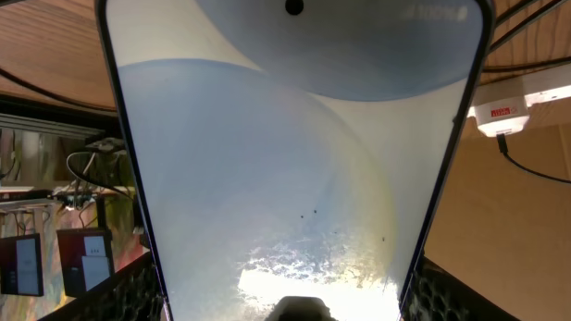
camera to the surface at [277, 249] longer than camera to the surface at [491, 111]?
no

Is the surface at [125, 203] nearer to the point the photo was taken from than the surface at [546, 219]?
no

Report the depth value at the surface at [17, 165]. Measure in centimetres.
118.1

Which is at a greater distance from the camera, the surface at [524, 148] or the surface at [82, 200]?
surface at [82, 200]

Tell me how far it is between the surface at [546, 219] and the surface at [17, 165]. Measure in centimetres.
170.3

